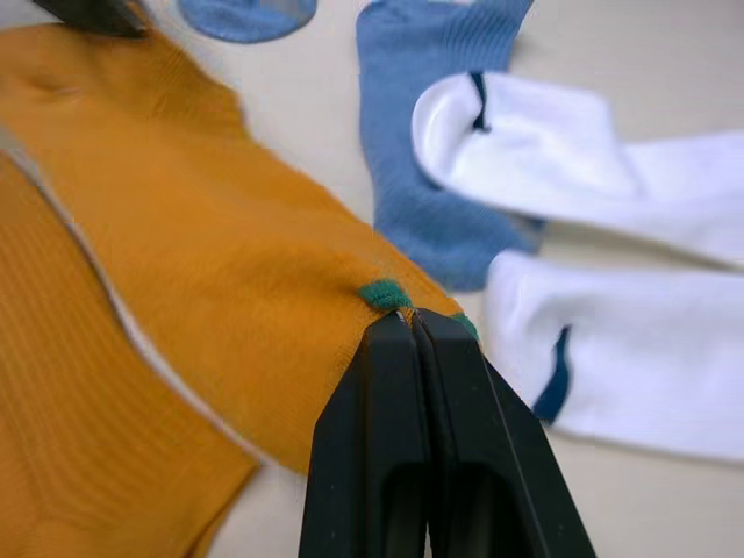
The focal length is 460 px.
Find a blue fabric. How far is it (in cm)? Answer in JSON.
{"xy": [228, 20], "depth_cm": 24.5}
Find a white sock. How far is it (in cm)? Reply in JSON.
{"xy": [551, 162], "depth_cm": 19.4}
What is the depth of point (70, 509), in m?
0.116
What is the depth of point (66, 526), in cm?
11.5
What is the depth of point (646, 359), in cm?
15.5
